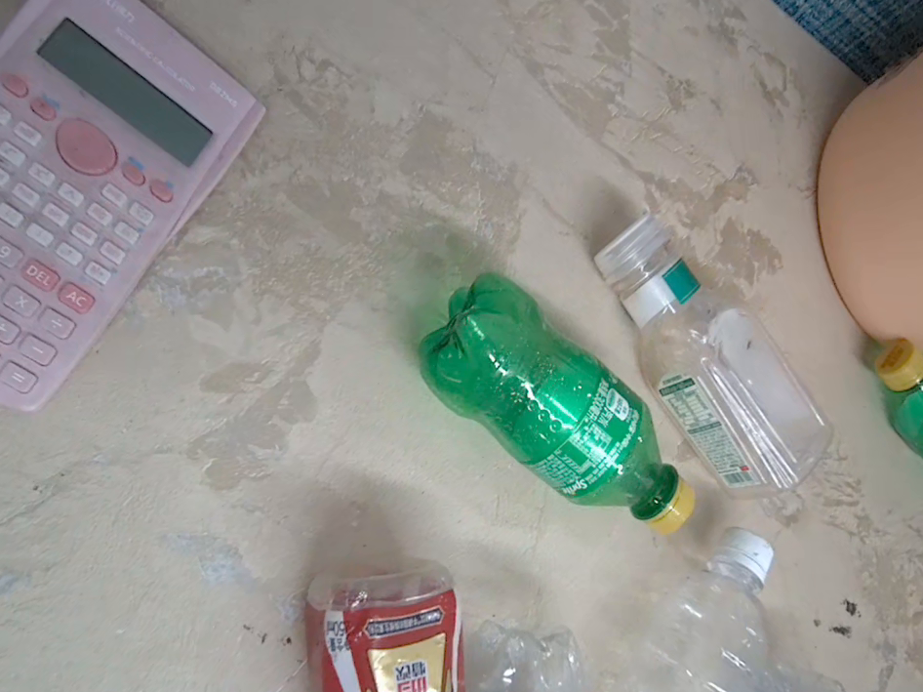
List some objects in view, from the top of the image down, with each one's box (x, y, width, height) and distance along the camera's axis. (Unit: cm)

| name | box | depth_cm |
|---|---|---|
| clear plastic bottle | [595, 214, 236, 283] | 35.1 |
| green plastic bottle | [420, 273, 275, 261] | 29.3 |

